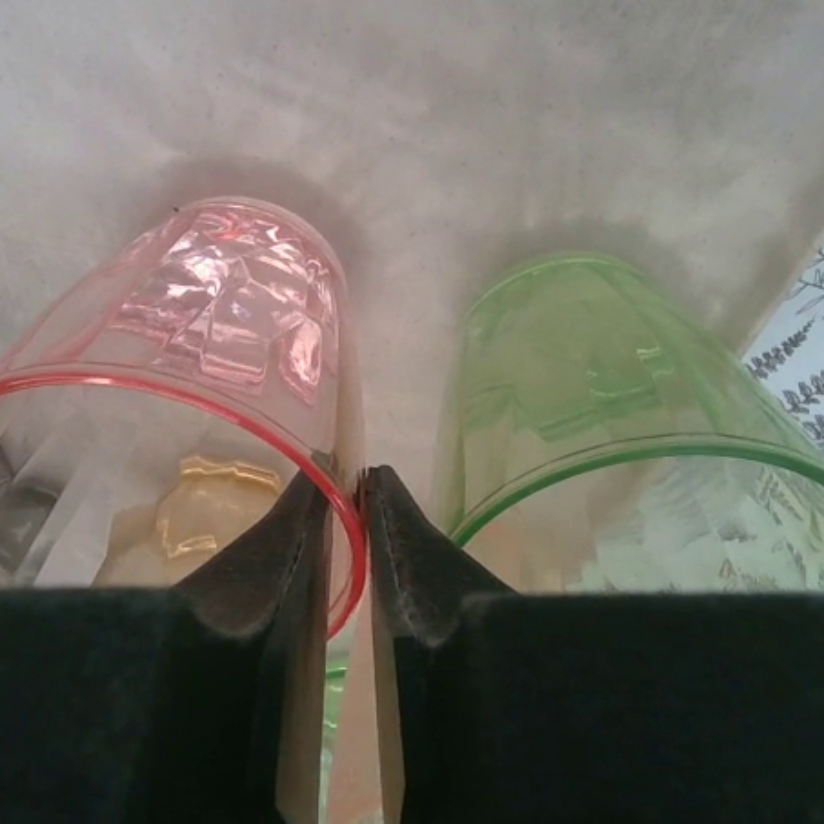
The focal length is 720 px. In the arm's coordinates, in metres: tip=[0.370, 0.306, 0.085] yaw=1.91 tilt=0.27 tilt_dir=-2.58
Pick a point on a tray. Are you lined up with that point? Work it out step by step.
Tray: at (321, 79)
Going straight down, the gripper lands at: (367, 315)
Error right in the image ≈ -0.011 m
Error up in the image ≈ 0.064 m
Image right, in the arm's axes = (cos(yaw), sin(yaw)) = (cos(1.91), sin(1.91)) = (-0.333, 0.943)
Image up, in the arm's axes = (-sin(yaw), cos(yaw)) = (-0.943, -0.333)
Move = error right × image right + error up × image up = -0.011 × (-0.333, 0.943) + 0.064 × (-0.943, -0.333) = (-0.057, -0.032) m
Target = tip + move = (0.370, 0.306) + (-0.057, -0.032) = (0.313, 0.274) m
Length of the move = √((-0.057)² + (-0.032)²) = 0.065 m
Lined up (within 0.02 m)? 0.065 ≥ 0.02, so no
